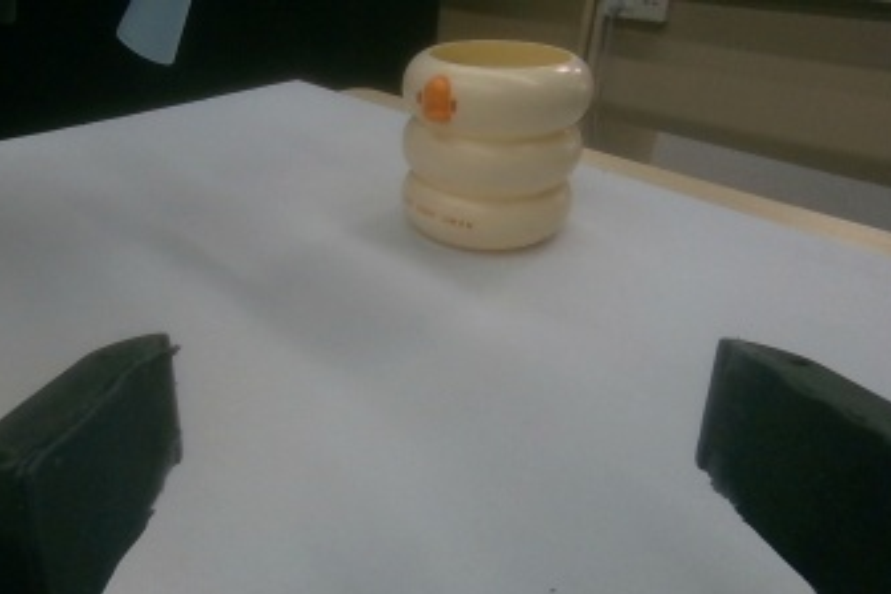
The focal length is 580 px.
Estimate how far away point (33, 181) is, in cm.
40.8
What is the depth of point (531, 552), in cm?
17.7
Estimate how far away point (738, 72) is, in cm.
143.1
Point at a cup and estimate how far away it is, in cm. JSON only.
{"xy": [494, 91], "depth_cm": 27.8}
